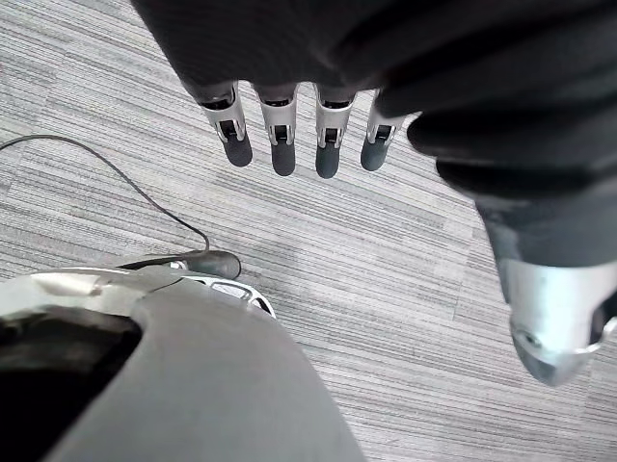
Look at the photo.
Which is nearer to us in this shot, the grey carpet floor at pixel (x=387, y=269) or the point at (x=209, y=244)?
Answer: the point at (x=209, y=244)
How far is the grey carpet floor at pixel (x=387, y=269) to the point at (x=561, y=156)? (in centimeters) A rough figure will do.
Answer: approx. 62 centimeters
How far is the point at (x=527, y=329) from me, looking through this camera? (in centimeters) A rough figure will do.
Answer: approx. 10 centimeters
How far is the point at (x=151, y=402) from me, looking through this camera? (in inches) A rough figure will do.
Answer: approx. 4 inches
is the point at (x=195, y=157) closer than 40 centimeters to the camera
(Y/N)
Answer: N
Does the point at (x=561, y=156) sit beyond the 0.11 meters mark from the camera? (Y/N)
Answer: N
